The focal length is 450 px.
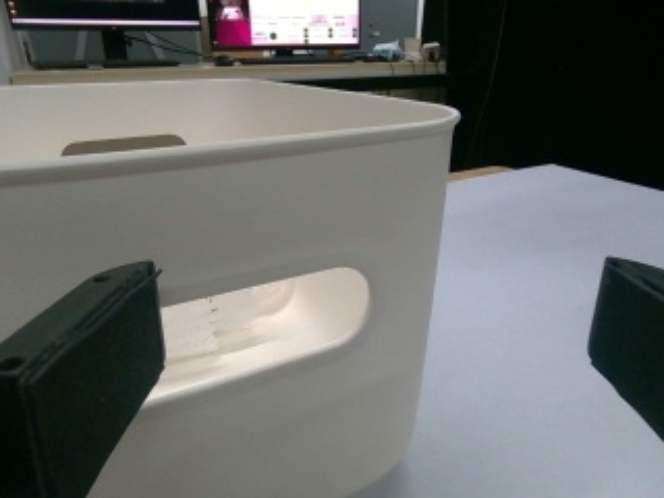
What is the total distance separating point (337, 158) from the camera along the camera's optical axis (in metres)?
0.111

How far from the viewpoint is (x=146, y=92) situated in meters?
0.311

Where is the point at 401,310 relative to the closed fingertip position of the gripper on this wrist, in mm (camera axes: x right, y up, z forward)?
(14, -12, 32)

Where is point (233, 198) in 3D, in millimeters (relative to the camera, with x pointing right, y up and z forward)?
(-22, 12, 102)

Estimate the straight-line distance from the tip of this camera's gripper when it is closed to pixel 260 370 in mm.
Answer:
41

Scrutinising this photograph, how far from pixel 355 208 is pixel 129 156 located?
0.056 meters

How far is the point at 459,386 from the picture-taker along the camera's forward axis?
0.795 feet

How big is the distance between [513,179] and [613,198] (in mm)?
127

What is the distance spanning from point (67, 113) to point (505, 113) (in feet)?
4.626

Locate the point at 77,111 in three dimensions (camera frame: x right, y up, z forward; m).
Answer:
(-0.169, 0.092, 0.295)

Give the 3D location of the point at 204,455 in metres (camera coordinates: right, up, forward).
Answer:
(-0.036, -0.059, 0.127)

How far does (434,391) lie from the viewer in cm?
23.9

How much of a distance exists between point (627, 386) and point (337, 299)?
0.600 ft

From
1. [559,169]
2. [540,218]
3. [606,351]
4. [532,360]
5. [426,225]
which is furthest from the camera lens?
[559,169]

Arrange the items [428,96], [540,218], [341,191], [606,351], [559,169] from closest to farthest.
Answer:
[606,351] → [341,191] → [540,218] → [559,169] → [428,96]

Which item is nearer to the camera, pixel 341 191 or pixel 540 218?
pixel 341 191

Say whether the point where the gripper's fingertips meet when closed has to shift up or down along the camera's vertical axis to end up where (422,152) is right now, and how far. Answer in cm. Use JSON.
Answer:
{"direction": "up", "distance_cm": 3.4}

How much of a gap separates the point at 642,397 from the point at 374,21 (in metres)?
3.190

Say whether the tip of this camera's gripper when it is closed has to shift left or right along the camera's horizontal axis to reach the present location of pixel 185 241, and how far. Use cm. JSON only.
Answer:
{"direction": "left", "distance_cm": 4.2}

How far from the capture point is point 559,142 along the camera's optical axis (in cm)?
130.1

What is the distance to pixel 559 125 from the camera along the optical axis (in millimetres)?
1293

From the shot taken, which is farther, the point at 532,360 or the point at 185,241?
the point at 532,360

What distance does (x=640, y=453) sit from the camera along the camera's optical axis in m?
0.201

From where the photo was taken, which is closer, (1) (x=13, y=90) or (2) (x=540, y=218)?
(1) (x=13, y=90)

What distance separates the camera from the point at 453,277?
36.0cm

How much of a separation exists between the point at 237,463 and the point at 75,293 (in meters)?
0.085

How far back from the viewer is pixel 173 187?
0.095 metres
